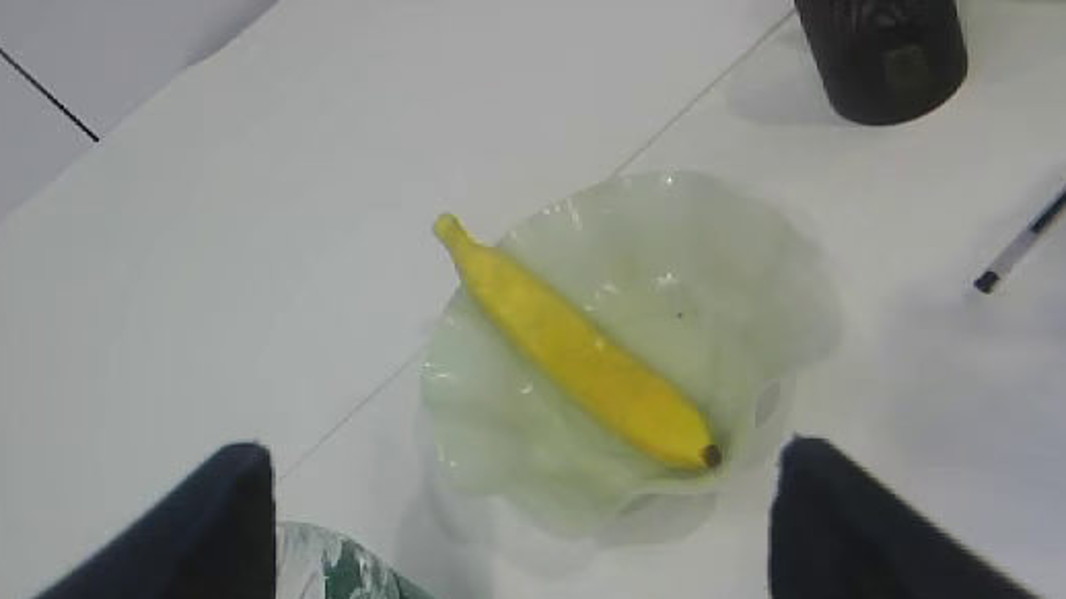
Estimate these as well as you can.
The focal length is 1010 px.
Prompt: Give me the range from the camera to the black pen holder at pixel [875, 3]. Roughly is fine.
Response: 21 inches

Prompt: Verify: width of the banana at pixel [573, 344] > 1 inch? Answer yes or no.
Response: Yes

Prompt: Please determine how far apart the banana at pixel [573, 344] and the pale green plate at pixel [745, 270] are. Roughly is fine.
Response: 4 inches

